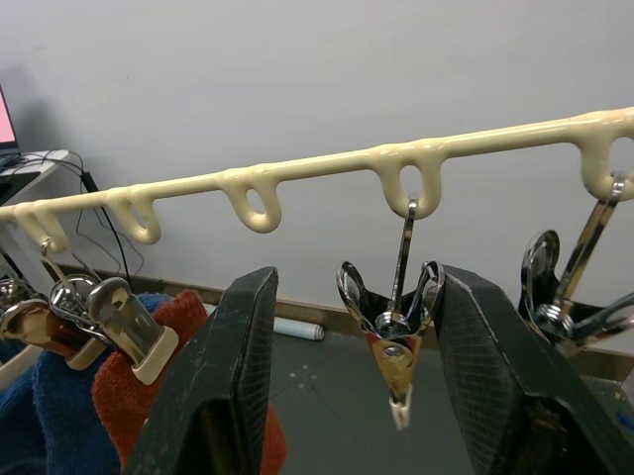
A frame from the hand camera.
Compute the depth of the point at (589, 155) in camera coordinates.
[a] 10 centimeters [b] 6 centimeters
a
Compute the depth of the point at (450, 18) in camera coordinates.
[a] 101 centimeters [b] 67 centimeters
b
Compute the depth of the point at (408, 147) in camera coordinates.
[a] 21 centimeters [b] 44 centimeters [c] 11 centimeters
c
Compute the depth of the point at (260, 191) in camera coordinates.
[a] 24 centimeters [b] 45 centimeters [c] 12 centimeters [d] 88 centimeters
c
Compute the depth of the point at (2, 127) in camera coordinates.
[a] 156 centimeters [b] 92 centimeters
b
